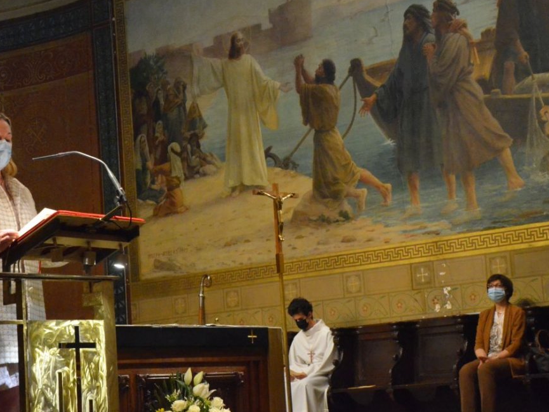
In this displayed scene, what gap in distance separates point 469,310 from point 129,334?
446cm

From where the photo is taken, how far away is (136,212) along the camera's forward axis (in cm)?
1120

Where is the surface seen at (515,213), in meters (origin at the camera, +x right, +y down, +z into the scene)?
(2.03, 0.06, 8.56)

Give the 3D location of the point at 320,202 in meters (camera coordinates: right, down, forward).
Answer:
(0.45, -0.03, 9.79)

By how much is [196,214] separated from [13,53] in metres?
3.32

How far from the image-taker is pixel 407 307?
9150 millimetres

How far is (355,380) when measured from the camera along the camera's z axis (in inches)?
361

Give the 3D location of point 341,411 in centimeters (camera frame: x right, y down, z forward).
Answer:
(60, 182, 895)

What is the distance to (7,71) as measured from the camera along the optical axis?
39.7ft

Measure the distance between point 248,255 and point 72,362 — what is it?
6.53 metres

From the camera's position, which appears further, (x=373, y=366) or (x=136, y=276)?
(x=136, y=276)

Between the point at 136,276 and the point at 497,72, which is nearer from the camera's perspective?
the point at 497,72

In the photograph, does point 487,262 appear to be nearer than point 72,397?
No

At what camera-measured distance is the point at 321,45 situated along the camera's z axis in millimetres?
9948

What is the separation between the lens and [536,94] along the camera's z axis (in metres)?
8.52

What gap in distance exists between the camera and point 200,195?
10.7 metres

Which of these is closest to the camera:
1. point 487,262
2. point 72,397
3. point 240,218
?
point 72,397

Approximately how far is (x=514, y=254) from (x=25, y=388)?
18.9 ft

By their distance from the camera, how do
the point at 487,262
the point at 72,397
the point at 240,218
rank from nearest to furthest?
the point at 72,397 → the point at 487,262 → the point at 240,218

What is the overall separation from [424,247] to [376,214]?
60 cm

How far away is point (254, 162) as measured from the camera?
34.0ft

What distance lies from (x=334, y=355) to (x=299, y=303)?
0.56 meters

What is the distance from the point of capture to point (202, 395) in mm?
5091
